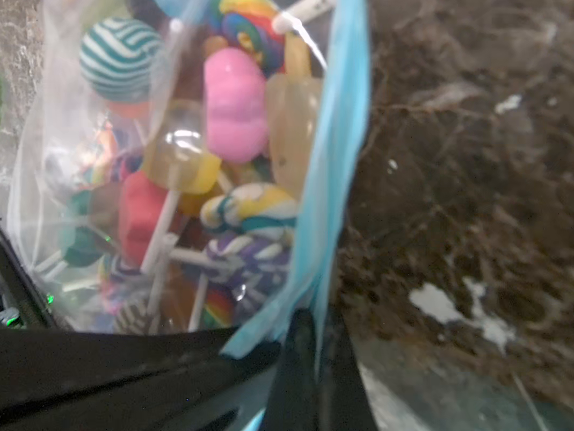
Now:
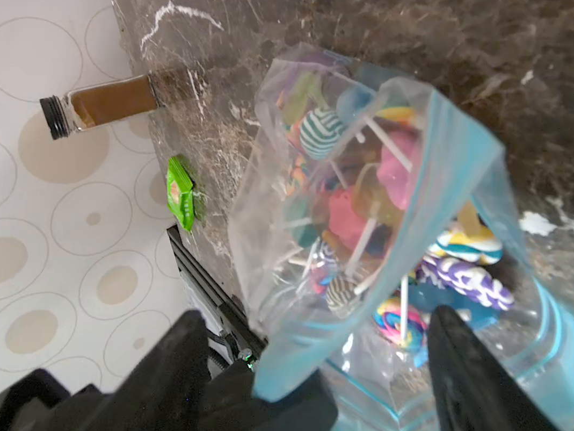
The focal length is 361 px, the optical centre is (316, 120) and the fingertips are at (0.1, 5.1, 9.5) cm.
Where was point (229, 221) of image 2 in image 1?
[19, 145]
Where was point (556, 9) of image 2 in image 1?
out of view
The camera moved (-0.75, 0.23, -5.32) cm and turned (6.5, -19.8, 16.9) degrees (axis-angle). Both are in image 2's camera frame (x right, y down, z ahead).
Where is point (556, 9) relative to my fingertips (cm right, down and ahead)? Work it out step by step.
In image 1: out of view, so can't triangulate
Depth by eye ≈ 9.3 cm
Right of the camera ≈ 6.2 cm
Down from the camera ≈ -2.7 cm
Offset = (right, down, depth) − fingertips = (6.2, -2.7, 9.3) − (0.1, 5.1, 9.5) = (6.1, -7.8, -0.2) cm
Between the fingers? no
